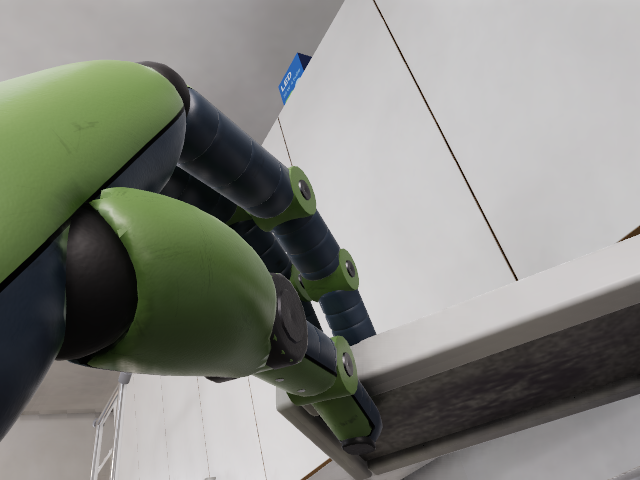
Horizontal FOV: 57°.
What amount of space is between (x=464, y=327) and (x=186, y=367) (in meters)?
0.098

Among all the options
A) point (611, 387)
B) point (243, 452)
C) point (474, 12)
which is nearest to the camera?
point (611, 387)

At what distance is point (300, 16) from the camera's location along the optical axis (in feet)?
5.662

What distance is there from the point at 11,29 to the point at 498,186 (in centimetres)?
138.9

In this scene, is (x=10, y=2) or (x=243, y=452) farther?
(x=10, y=2)

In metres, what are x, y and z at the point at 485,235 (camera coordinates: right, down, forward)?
(0.229, -0.006, 0.808)

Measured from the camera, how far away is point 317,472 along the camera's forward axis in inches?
44.61

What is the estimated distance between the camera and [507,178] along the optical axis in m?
0.786

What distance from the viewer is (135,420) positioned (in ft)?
7.142

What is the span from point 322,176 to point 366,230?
208 mm

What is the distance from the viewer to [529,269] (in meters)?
0.739

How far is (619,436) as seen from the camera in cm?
94.1

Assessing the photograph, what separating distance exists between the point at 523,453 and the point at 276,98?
1332mm

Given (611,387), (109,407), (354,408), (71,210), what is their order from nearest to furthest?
(71,210) < (354,408) < (611,387) < (109,407)

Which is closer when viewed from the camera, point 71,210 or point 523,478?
point 71,210

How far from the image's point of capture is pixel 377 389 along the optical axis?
0.599 ft

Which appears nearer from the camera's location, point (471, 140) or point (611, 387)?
point (611, 387)

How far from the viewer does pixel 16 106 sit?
3.22 inches

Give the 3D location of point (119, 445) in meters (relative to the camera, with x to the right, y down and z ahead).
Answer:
(-0.501, 0.514, 1.462)

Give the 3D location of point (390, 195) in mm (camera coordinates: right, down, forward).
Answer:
(121, -76, 1002)

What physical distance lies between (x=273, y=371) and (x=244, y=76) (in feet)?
5.949

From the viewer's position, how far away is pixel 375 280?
3.318ft

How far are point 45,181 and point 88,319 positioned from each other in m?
0.019
